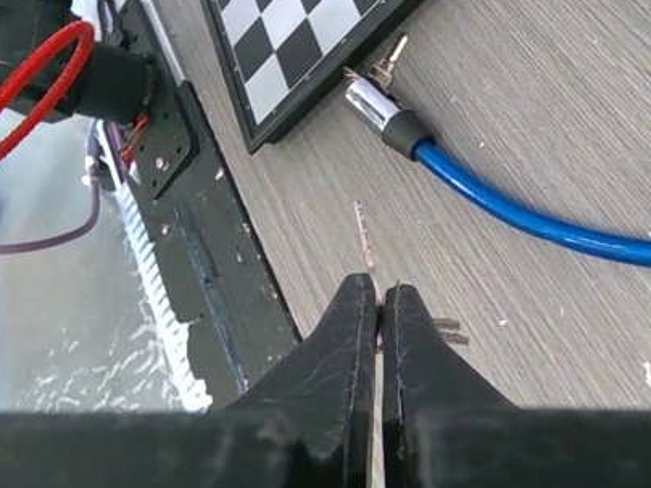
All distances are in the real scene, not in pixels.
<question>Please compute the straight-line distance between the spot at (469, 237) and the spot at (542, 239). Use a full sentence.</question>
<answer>The spot at (469, 237) and the spot at (542, 239) sit about 48 mm from each other.</answer>
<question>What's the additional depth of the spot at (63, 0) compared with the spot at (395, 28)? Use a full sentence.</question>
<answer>The extra depth of the spot at (63, 0) over the spot at (395, 28) is 111 mm.</answer>
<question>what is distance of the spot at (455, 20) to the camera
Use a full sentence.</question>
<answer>The distance between the camera and the spot at (455, 20) comes out to 389 mm.</answer>
